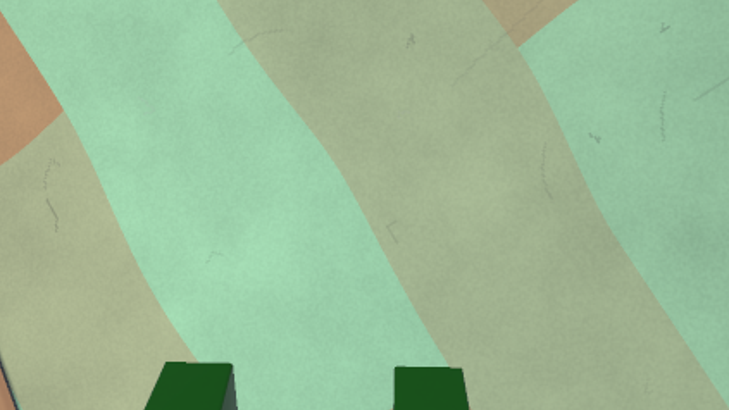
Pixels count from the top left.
Operator: Camera distance of point (199, 273)?
Robot: 7.7 in
Operator: Camera distance of point (540, 159)?
Robot: 7.1 in
Operator: Camera distance of point (99, 140)?
Robot: 8.0 in
Operator: Camera distance of point (683, 340)?
Robot: 6.8 in
Operator: Camera distance of point (657, 369)?
Robot: 6.9 in
Operator: Camera distance of point (295, 24)?
Robot: 7.6 in
Operator: Find the real distance, not the image one, between point (295, 24) and point (99, 140).
Robot: 2.1 in
